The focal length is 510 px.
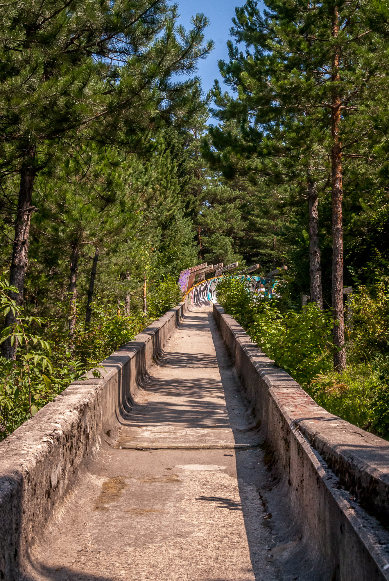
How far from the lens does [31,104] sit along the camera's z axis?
652 cm

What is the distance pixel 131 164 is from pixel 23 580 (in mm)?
14637

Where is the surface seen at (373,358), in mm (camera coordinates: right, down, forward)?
(3268, 1241, 9266)

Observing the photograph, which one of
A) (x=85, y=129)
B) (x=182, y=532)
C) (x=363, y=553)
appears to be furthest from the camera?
(x=85, y=129)

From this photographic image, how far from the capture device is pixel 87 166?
33.0ft

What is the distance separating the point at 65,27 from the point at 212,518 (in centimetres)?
652

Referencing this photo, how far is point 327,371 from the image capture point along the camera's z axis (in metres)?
8.47

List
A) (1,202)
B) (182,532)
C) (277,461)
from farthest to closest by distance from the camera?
1. (1,202)
2. (277,461)
3. (182,532)

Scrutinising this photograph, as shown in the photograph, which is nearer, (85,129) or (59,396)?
(59,396)

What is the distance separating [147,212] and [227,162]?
12651 millimetres

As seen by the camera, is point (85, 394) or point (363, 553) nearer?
point (363, 553)

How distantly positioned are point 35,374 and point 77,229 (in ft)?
25.6

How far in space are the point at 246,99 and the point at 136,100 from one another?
2963 millimetres

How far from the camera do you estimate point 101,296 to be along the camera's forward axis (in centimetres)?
1295

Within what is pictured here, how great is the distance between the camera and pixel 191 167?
48.3 meters

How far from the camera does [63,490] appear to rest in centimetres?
321

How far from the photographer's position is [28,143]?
7730 mm

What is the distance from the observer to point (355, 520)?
2.02 m

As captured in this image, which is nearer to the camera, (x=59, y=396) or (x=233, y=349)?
(x=59, y=396)

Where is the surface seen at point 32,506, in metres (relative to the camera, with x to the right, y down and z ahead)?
(-0.83, 1.10, 2.59)

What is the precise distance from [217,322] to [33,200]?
9758 millimetres

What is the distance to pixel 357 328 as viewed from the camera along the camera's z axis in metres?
10.2

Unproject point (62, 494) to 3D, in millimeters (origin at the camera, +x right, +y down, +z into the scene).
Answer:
(-829, 1279, 3170)
